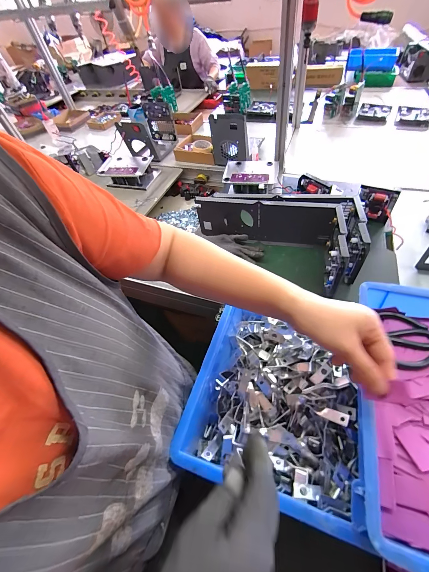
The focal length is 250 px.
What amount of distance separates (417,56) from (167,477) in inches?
100.64

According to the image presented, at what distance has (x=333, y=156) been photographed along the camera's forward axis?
1135 millimetres

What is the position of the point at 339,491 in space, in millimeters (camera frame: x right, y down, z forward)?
(175, 277, 375)

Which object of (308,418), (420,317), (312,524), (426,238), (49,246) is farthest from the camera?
(426,238)

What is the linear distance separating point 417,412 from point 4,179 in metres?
0.479

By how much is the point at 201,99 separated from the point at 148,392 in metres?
2.072

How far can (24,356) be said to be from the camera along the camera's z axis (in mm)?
184

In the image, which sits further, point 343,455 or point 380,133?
point 380,133

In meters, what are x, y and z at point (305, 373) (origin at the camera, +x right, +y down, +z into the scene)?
(0.160, 0.145, 0.448)

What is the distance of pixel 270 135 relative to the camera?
4.234 feet

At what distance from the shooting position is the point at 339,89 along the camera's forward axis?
44.62 inches

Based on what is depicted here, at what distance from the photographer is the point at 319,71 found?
59.81 inches

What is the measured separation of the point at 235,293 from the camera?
1.021ft

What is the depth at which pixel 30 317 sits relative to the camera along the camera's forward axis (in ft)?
0.639

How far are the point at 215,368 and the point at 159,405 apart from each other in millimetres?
163

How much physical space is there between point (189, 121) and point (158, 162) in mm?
444

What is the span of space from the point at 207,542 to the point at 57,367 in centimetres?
17.5

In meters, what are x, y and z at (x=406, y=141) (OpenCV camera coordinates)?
(0.908, -0.688, 1.042)

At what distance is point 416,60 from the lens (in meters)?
1.418

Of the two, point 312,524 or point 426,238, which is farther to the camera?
point 426,238

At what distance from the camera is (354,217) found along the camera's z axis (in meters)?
0.620

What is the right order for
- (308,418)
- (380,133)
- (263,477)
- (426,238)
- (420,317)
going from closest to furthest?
(263,477) → (420,317) → (308,418) → (426,238) → (380,133)

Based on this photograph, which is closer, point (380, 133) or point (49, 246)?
point (49, 246)
